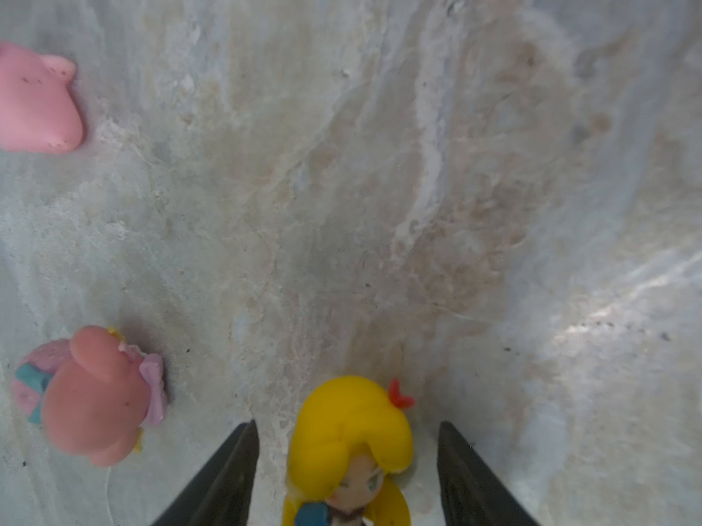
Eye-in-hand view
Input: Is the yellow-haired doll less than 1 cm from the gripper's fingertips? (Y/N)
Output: N
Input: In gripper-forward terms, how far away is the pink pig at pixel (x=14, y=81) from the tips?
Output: 7.5 cm
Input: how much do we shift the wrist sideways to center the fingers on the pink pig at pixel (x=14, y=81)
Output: left 13.3 cm
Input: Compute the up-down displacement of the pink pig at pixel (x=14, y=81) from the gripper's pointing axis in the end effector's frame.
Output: up 9.7 cm
